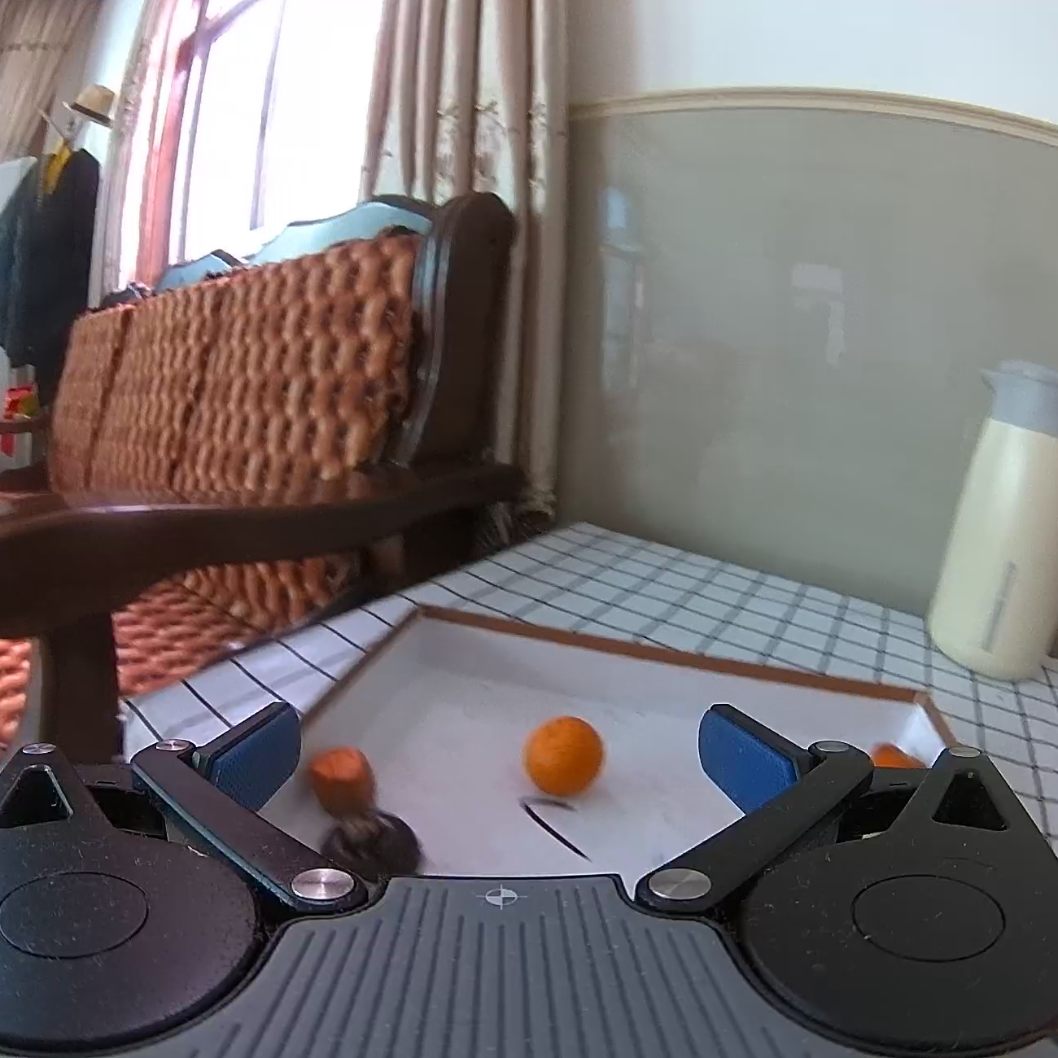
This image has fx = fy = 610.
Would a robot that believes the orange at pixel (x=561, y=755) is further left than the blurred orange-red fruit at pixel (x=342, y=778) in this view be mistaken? Yes.
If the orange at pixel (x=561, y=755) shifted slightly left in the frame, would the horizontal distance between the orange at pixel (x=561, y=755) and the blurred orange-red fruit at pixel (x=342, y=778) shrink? Yes.
